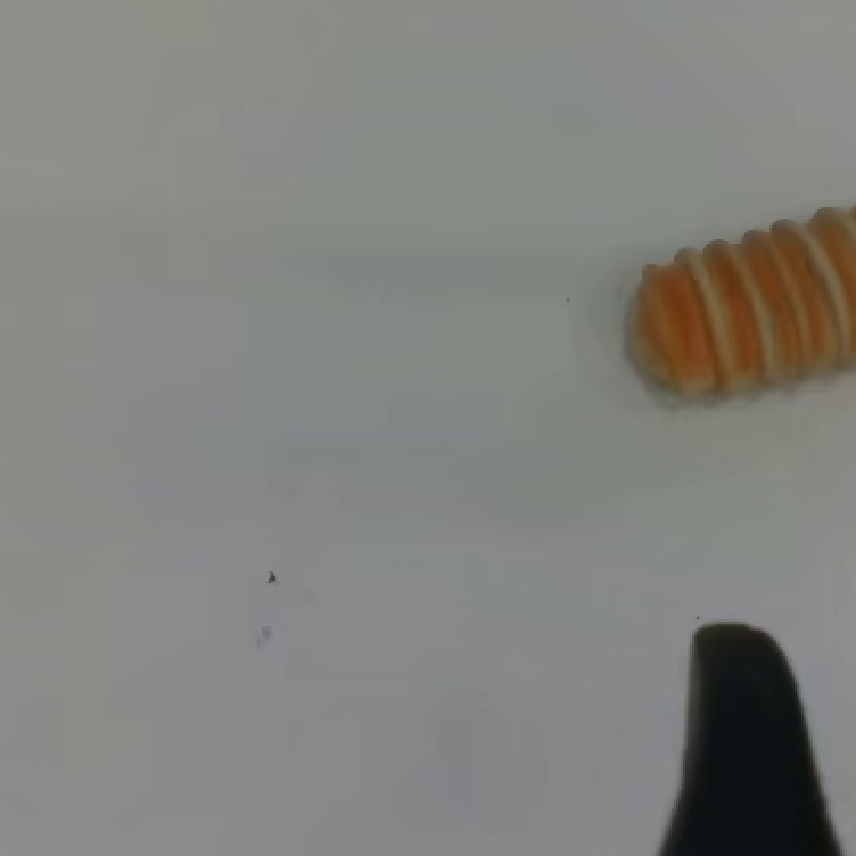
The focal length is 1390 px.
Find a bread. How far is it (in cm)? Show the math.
Location: (850, 287)
Opposite edges: (795, 224), (832, 368)
Apparent span = √((832 - 795)² + (368 - 224)²) = 149 px
True span ≈ 5.8 cm
Depth = focal length · true span / apparent span = 1390 · 5.8 / 149 = 54.1 cm
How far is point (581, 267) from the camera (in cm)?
57.2
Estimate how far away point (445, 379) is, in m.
0.545
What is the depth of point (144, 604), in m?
0.497
